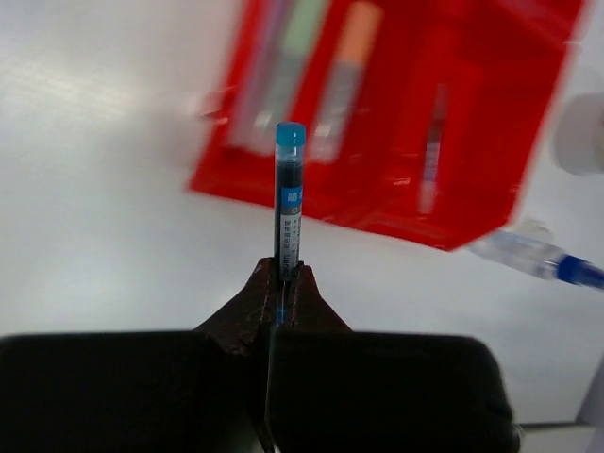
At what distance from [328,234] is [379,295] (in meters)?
0.088

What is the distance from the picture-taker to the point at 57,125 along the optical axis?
0.731ft

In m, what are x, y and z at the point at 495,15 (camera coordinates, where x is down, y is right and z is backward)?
(-0.144, 0.130, -0.247)

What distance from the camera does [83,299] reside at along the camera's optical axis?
252 mm

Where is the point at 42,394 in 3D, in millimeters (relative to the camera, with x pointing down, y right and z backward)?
(14, -21, -30)

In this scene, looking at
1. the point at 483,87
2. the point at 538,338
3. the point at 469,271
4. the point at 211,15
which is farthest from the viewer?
the point at 538,338

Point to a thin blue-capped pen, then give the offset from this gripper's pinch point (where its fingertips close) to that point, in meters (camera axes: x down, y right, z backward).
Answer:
[288, 193], offset (-0.028, 0.002, 0.029)

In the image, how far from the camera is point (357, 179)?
0.267 metres

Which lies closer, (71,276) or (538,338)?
(71,276)

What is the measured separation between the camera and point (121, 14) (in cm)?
22.3

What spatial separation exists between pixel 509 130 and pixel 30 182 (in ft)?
1.153

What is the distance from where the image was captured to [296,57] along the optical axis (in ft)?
0.833

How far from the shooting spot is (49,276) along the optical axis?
24.1 centimetres

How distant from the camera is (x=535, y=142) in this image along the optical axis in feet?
0.937

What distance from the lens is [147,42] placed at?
9.11 inches

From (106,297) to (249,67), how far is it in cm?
18.5

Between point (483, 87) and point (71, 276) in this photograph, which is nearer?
point (71, 276)

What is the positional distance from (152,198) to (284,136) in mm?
172
